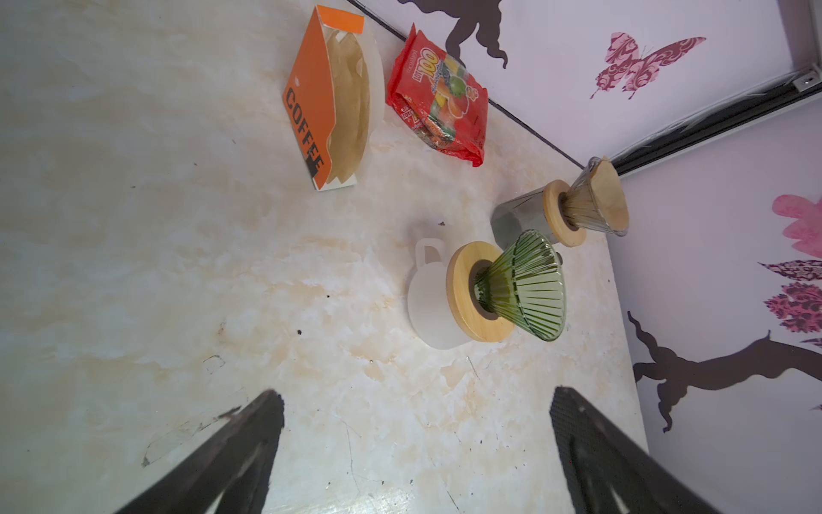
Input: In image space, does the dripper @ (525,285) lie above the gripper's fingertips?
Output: Yes
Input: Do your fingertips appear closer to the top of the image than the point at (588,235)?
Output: No
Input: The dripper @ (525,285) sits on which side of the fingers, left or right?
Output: Right
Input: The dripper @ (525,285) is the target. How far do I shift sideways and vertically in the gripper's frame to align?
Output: Right 11.0 cm, then down 7.2 cm
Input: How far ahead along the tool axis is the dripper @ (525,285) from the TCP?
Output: 17.3 cm
